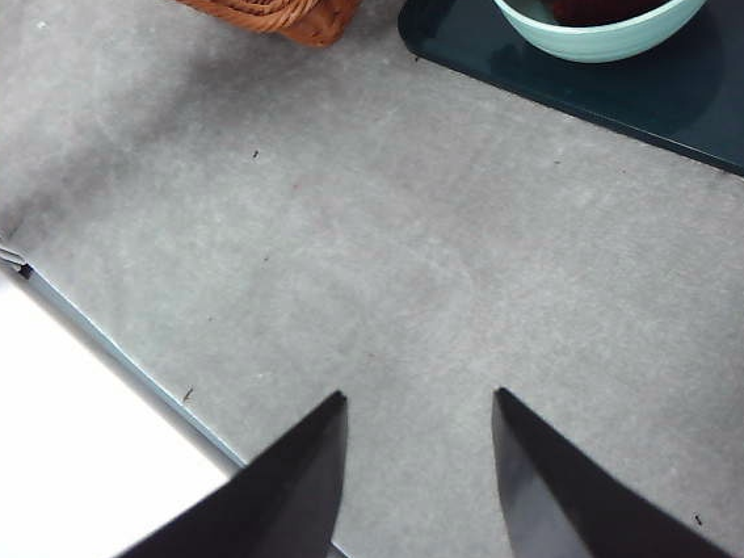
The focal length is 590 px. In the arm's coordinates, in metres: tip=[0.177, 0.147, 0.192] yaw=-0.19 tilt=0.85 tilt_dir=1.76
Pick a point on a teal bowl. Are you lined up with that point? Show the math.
Teal bowl: at (592, 45)
Where the gripper would land, going straight down: (559, 471)
Offset right in the picture ~ 0.040 m
Offset up in the picture ~ 0.183 m
Picture right, in the arm's axes = (cos(yaw), sin(yaw)) = (cos(-0.19), sin(-0.19)) = (0.982, -0.189)
Picture up, in the arm's axes = (-sin(yaw), cos(yaw)) = (0.189, 0.982)
Move = offset right * picture right + offset up * picture up = 0.040 * (0.982, -0.189) + 0.183 * (0.189, 0.982) = (0.074, 0.172) m
New position = tip + move = (0.177, 0.147) + (0.074, 0.172) = (0.251, 0.319) m
Distance to move = sqrt(0.074**2 + 0.172**2) = 0.187 m
Lined up (within 0.02 m)? 0.187 >= 0.02, so no
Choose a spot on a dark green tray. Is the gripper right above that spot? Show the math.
Dark green tray: at (728, 95)
Where the gripper would land, going straight down: (559, 471)
Offset right in the picture ~ 0.099 m
Offset up in the picture ~ 0.174 m
Picture right, in the arm's axes = (cos(yaw), sin(yaw)) = (cos(-0.19), sin(-0.19)) = (0.982, -0.189)
Picture up, in the arm's axes = (-sin(yaw), cos(yaw)) = (0.189, 0.982)
Move = offset right * picture right + offset up * picture up = 0.099 * (0.982, -0.189) + 0.174 * (0.189, 0.982) = (0.130, 0.152) m
New position = tip + move = (0.177, 0.147) + (0.130, 0.152) = (0.307, 0.299) m
Distance to move = sqrt(0.130**2 + 0.152**2) = 0.200 m
Lined up (within 0.02 m)? 0.200 >= 0.02, so no
